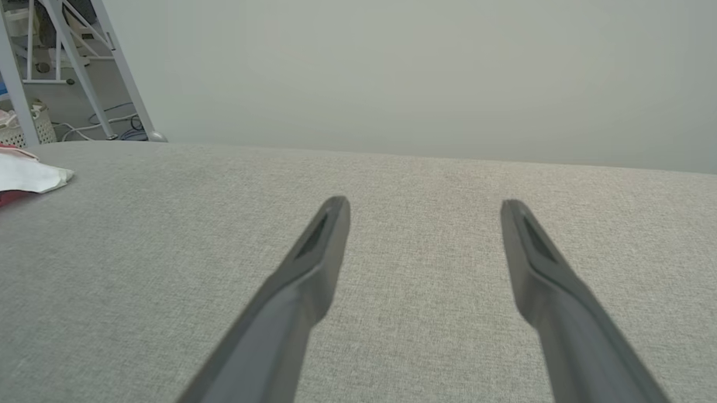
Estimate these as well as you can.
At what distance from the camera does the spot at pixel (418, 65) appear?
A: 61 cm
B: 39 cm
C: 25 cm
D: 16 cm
A: 61 cm

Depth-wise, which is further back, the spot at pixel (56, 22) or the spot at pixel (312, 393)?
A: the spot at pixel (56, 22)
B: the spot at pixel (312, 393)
A: the spot at pixel (56, 22)

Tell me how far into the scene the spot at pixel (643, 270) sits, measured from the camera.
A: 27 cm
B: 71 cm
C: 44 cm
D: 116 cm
A: 27 cm

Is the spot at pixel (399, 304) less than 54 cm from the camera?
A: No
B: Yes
B: Yes

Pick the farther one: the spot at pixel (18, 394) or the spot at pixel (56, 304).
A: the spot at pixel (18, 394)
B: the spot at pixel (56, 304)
B: the spot at pixel (56, 304)

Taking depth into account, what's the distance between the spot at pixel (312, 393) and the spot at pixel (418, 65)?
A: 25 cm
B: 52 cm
B: 52 cm

